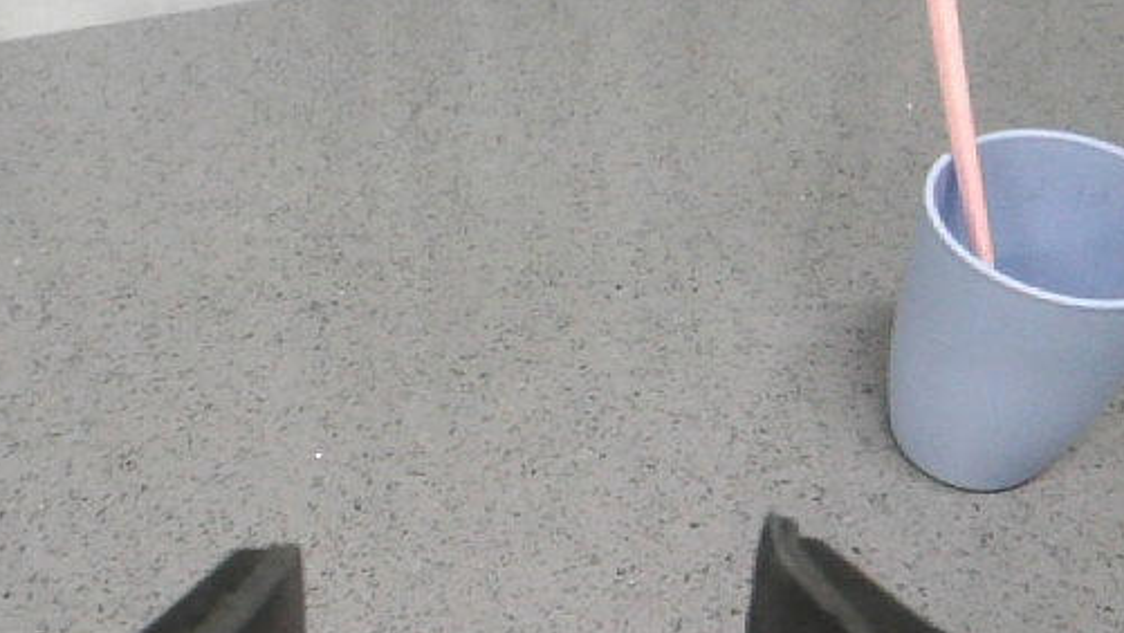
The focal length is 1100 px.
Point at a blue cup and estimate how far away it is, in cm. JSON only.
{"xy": [1010, 351], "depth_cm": 31.8}
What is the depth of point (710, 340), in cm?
43.4
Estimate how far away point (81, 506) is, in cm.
38.7
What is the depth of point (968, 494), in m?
0.380
